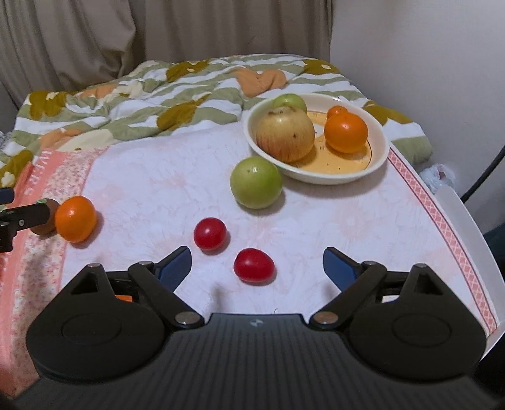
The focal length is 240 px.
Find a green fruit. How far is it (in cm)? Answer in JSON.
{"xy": [256, 183], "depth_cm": 22.9}
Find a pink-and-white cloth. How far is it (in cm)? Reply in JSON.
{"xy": [158, 177], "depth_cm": 29.4}
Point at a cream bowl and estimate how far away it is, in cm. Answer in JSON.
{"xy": [379, 158], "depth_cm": 26.7}
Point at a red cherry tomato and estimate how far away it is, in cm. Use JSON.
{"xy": [254, 265], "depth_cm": 19.3}
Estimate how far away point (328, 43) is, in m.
1.152
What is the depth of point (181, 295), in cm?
19.5
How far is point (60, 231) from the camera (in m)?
0.206
